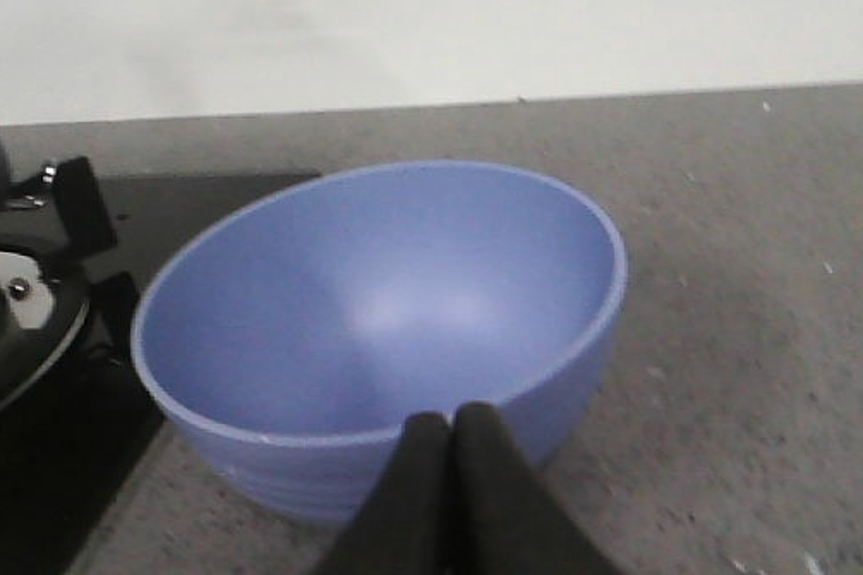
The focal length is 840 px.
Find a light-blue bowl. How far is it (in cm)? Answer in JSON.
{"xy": [369, 297], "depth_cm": 33.3}
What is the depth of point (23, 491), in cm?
29.5
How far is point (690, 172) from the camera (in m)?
0.43
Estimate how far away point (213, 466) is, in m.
0.23
